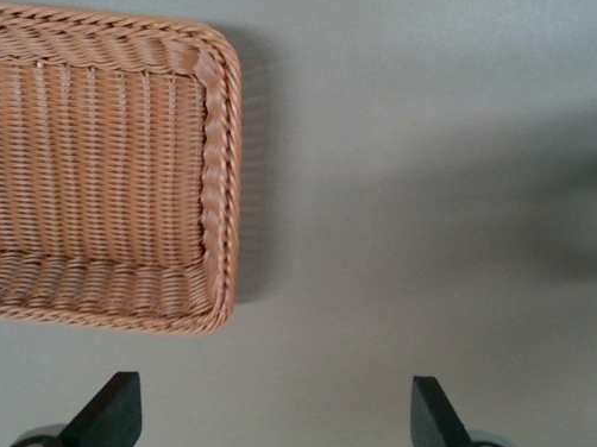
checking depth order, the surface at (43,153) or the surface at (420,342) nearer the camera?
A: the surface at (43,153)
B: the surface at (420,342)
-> A: the surface at (43,153)
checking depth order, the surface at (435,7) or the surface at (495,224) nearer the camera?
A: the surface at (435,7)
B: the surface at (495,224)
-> A: the surface at (435,7)
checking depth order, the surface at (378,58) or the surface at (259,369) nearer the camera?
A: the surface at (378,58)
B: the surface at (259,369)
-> A: the surface at (378,58)
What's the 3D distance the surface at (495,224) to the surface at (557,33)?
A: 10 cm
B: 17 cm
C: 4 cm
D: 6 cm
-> B: 17 cm
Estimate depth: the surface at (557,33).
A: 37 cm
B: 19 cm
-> A: 37 cm
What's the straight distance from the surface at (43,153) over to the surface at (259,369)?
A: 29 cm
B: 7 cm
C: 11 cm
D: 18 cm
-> A: 29 cm
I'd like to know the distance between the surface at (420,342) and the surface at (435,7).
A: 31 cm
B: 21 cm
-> A: 31 cm
